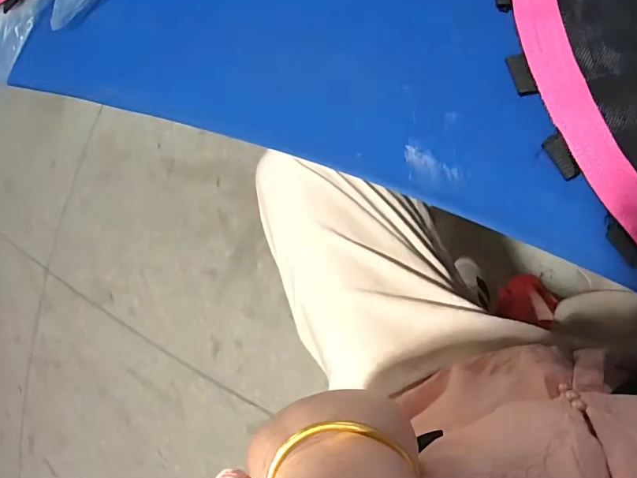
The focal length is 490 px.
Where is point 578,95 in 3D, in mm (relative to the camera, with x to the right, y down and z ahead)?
(185, -114, 314)

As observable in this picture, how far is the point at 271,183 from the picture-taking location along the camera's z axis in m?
0.55

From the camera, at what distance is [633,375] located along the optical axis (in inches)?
13.71

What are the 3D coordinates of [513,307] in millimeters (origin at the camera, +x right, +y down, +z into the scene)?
(378, 128, 885)

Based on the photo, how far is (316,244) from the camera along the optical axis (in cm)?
50.8

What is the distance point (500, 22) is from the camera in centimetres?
33.9

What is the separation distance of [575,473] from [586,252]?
0.17m

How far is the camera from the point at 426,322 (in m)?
0.45

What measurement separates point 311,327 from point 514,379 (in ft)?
0.72

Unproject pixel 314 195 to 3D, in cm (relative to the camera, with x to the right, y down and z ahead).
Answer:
(-0.5, -4.6, 51.5)

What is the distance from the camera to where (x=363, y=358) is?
47.0 cm

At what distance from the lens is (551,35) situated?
0.32m

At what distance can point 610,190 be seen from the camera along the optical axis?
30.0 centimetres

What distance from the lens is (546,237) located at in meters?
0.32
